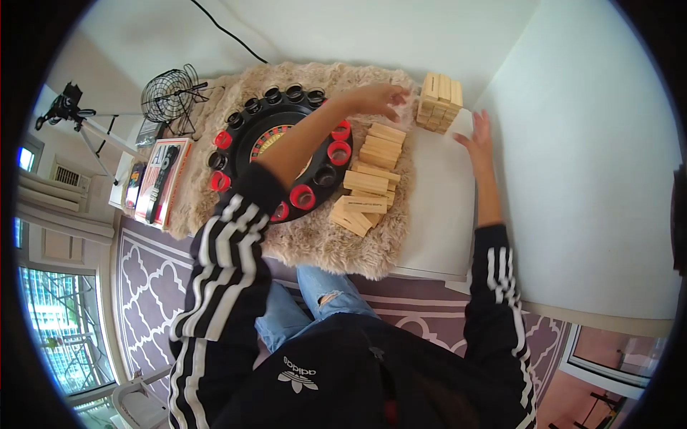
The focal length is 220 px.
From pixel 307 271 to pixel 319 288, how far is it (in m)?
0.08

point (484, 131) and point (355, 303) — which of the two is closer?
point (484, 131)

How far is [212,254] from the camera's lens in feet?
0.51

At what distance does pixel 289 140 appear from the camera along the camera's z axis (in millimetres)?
242

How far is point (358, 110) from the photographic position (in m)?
0.28

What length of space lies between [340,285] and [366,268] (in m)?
0.27

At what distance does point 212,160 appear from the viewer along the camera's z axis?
1.207 ft

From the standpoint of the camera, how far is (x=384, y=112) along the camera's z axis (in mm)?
317

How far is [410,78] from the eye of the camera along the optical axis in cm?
42.1

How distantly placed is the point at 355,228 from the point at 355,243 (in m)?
0.03

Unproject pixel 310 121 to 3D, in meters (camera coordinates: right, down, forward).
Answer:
(-0.054, -0.122, 0.252)

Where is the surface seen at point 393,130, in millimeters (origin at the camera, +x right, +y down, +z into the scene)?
(79, -175, 402)

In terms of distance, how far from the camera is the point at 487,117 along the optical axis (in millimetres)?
366

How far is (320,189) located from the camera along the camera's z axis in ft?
1.18

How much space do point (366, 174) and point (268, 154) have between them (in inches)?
6.23

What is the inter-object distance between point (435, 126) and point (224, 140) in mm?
440

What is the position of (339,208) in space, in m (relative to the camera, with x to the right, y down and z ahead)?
(-0.022, -0.019, 0.354)

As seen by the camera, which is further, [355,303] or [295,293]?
[295,293]

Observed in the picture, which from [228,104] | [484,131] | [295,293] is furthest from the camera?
[295,293]

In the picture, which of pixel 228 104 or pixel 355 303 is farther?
pixel 355 303

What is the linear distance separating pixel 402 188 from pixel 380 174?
0.07 meters

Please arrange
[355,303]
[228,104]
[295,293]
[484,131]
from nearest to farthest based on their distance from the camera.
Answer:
1. [484,131]
2. [228,104]
3. [355,303]
4. [295,293]

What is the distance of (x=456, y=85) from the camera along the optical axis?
1.069 feet
